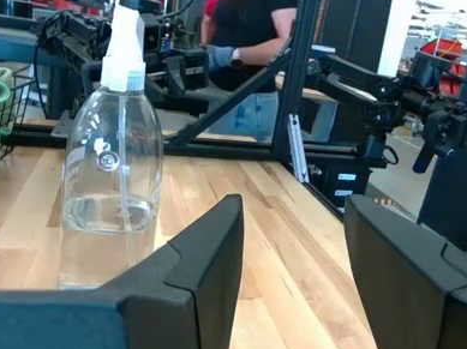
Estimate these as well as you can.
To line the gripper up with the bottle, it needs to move 0.12 m left.
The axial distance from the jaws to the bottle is 0.17 m.
